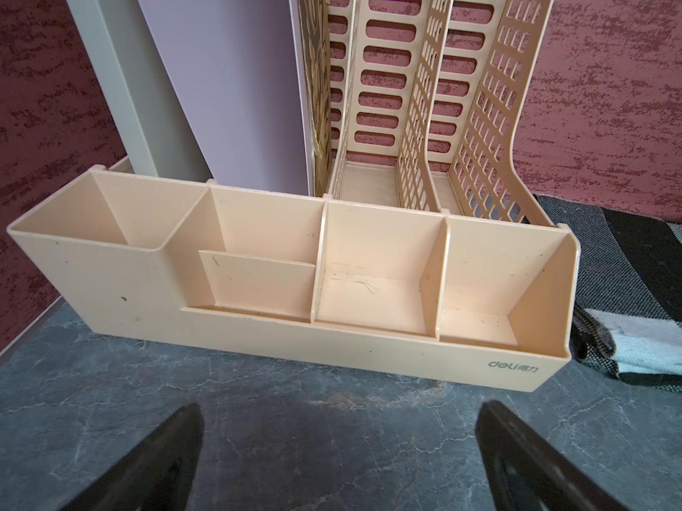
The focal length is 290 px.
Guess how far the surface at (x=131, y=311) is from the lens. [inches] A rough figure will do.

Around 7 in.

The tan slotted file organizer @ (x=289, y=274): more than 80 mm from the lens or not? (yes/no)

Yes

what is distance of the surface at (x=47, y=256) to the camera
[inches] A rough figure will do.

Maybe 6 in.

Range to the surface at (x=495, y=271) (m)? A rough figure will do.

Approximately 0.21 m.

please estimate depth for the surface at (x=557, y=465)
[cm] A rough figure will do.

The surface at (x=557, y=465) sits about 7 cm away.

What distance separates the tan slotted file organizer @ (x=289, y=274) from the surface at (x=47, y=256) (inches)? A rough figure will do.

~5 in

